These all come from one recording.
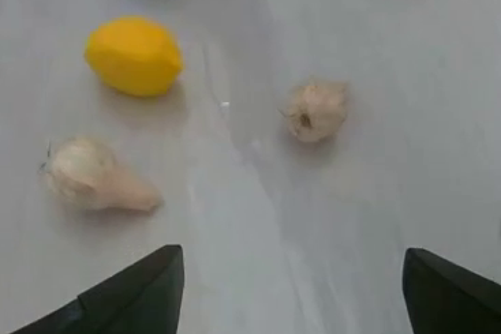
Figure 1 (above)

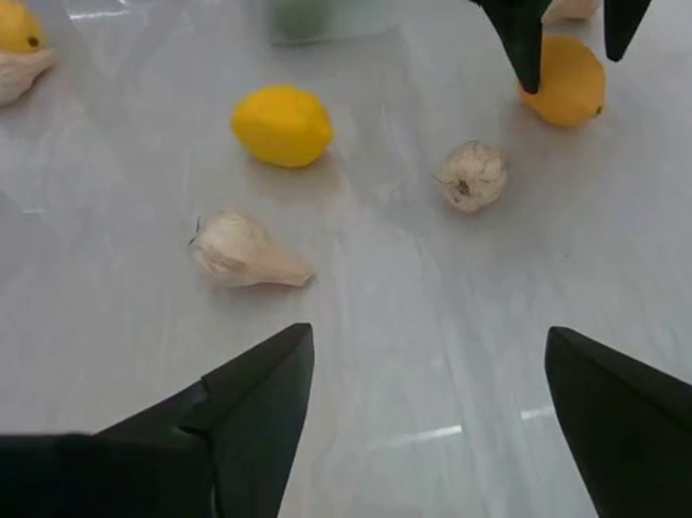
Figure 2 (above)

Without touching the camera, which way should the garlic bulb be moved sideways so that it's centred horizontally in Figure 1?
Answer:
Right
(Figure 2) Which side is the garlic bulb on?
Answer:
Right
